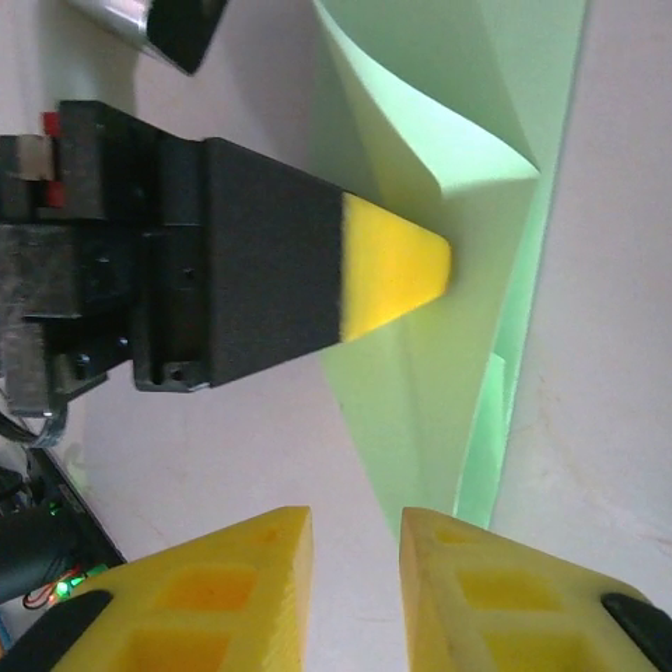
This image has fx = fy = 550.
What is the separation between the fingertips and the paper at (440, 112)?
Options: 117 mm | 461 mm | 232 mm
117 mm
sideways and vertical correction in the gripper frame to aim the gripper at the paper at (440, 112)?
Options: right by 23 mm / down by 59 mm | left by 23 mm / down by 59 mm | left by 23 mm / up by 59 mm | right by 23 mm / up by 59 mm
right by 23 mm / up by 59 mm
